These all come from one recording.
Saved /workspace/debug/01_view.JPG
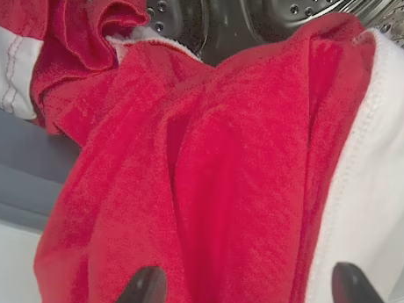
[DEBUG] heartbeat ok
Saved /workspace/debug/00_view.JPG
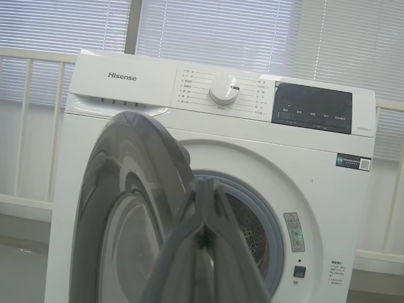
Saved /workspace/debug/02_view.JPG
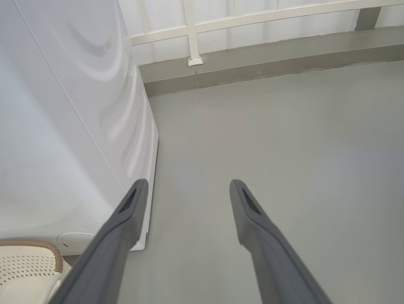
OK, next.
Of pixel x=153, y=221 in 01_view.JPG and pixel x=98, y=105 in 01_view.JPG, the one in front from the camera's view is pixel x=153, y=221 in 01_view.JPG.
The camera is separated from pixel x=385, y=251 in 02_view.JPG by 17 inches.
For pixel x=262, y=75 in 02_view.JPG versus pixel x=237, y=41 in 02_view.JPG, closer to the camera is pixel x=262, y=75 in 02_view.JPG.
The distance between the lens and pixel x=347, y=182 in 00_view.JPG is 17 inches.
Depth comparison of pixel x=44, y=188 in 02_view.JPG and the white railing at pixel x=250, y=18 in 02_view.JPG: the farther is the white railing at pixel x=250, y=18 in 02_view.JPG.
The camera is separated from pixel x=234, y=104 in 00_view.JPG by 18 inches.
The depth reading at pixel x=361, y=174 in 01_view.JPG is 6 inches.
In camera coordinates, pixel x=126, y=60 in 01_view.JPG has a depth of 8 inches.
